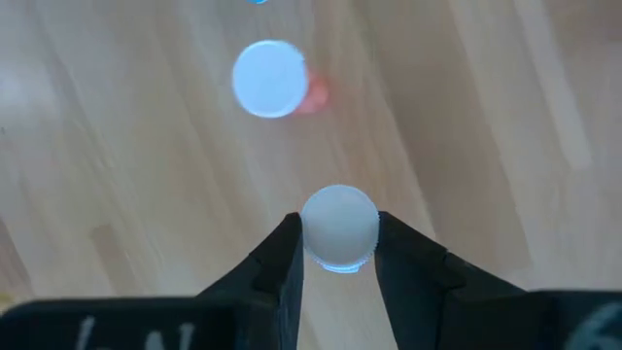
<question>Report the depth value at the spot at 544,241. Report lengths in centimetres. Answer in a sentence.</question>
<answer>I'd estimate 19.2 cm.</answer>
<question>Which one is closer up, the spot at 196,87 or the spot at 284,92? Answer in a sentence.</question>
<answer>The spot at 284,92 sits closer.</answer>
<question>Please report the distance between the lens and the spot at 326,93. Report lengths in centimetres. Tell me briefly.</question>
<answer>About 16.7 cm.</answer>
<question>please estimate depth for the spot at 367,253
Report lengths in centimetres. Tell me briefly.</question>
<answer>Around 9.9 cm.</answer>
<question>From the camera, how far is the spot at 103,334? Report lengths in centimetres. Answer in a sentence.</question>
<answer>The spot at 103,334 sits about 3.5 cm away.</answer>
<question>what is distance of the spot at 346,83 to the camera
Report lengths in centimetres. Answer in a sentence.</question>
<answer>Its depth is about 16.5 cm.</answer>
